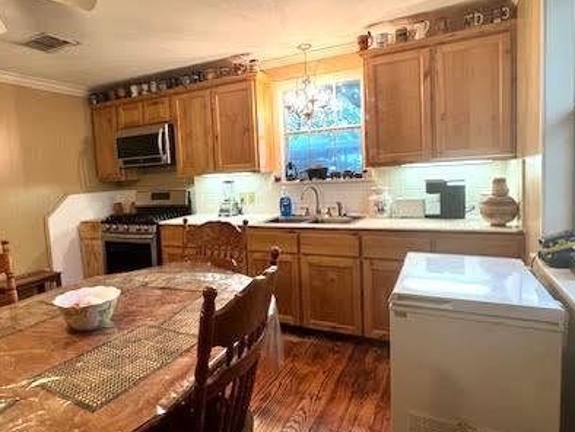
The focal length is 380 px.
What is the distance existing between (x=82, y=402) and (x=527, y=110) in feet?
8.34

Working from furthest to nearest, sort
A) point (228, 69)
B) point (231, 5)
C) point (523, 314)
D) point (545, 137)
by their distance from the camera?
point (228, 69) → point (231, 5) → point (545, 137) → point (523, 314)

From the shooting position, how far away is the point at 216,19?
99.3 inches

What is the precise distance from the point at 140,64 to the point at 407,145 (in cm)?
243

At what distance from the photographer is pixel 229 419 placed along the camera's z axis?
1167 mm

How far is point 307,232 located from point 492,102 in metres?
1.51

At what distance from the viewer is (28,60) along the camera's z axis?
295 centimetres

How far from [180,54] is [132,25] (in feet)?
2.41

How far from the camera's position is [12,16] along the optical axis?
2163 mm

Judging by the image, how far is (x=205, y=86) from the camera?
3500 millimetres

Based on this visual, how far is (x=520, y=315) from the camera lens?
1408mm

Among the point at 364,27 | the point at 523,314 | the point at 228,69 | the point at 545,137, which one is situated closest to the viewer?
the point at 523,314

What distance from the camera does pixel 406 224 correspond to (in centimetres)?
286

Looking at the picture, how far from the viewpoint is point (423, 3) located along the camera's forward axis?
2.63 metres

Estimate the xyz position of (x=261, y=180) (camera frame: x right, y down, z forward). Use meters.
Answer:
(-0.28, -0.36, 3.78)

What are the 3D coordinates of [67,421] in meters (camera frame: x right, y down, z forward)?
(-0.49, 0.45, 0.80)

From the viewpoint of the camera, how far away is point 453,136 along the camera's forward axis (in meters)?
2.82

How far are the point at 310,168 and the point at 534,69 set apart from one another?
1.82m

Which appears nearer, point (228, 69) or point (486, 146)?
point (486, 146)

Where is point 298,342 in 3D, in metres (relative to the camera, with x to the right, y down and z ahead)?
(0.06, 0.96, 3.01)

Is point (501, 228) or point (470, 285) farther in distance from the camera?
point (501, 228)

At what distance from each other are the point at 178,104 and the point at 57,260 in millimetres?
2035
